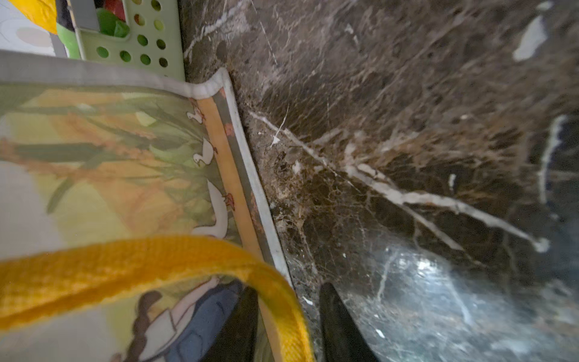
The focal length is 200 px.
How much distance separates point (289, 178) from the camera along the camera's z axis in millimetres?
151

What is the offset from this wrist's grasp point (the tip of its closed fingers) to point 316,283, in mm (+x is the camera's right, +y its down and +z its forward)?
(22, 24, 60)

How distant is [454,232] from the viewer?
0.09 m

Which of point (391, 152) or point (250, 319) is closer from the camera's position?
point (250, 319)

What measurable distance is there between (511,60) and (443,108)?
0.072ft

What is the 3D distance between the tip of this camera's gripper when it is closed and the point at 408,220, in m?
0.07

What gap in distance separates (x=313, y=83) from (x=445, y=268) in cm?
11.4

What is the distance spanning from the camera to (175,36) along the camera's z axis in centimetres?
20.5

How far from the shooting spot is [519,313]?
8.2 cm

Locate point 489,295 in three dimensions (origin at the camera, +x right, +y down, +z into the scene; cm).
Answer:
(8.6, 4.7, 8.7)

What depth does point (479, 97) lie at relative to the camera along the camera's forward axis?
77 mm

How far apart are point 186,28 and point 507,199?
0.27 meters

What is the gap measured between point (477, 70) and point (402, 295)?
0.10 meters

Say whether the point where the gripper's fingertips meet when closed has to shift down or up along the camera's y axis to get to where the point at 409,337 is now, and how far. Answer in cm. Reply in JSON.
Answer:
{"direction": "down", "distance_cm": 3.3}

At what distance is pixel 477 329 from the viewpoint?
0.09 meters

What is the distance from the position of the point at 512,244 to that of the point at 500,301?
0.03 m

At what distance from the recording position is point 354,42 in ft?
0.33

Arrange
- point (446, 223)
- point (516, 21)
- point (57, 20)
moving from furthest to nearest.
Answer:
point (57, 20), point (446, 223), point (516, 21)

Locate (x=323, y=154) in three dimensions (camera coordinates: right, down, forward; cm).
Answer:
(2.1, -1.5, 12.7)

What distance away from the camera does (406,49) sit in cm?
8.9

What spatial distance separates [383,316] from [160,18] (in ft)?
0.96

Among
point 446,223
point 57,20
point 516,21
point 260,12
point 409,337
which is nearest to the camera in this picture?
point 516,21

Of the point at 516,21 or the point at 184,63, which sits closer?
the point at 516,21

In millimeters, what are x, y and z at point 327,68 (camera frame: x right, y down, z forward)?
(21, -59, 114)

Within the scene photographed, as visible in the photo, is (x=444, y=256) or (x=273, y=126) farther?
(x=273, y=126)

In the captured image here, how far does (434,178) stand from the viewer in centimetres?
9.2

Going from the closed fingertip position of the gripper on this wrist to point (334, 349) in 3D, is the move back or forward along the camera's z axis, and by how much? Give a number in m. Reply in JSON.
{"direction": "back", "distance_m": 0.026}
